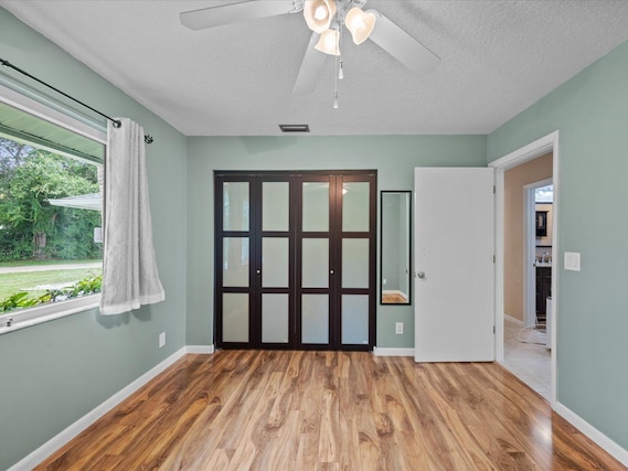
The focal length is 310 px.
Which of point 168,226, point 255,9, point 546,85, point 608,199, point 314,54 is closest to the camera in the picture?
point 255,9

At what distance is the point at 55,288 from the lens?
6.90 feet

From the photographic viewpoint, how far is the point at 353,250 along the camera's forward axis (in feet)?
11.8

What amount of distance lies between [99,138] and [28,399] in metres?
1.72

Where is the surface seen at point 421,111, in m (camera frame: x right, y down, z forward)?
(1.00, -1.15, 2.86)

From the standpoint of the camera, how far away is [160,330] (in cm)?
316

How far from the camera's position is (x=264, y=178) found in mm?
3668

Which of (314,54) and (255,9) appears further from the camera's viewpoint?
(314,54)

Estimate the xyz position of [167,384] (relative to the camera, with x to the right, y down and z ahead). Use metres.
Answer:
(-1.31, 1.33, 2.87)

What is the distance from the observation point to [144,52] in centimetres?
206

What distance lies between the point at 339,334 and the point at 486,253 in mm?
1848

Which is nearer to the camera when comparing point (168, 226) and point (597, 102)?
point (597, 102)

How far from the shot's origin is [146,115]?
294 centimetres

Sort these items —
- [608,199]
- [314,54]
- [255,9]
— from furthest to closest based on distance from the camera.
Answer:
[608,199]
[314,54]
[255,9]

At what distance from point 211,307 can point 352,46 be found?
3.00 metres

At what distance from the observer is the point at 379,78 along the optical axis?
231 cm

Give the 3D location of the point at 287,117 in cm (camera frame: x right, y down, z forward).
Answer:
(-25, -116, 309)

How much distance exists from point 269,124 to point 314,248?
143cm

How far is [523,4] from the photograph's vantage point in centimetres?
154

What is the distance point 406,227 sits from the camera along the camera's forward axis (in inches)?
139

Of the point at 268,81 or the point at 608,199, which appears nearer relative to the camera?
the point at 608,199

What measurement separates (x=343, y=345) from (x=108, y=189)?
2745mm

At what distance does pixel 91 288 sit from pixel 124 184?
2.62ft
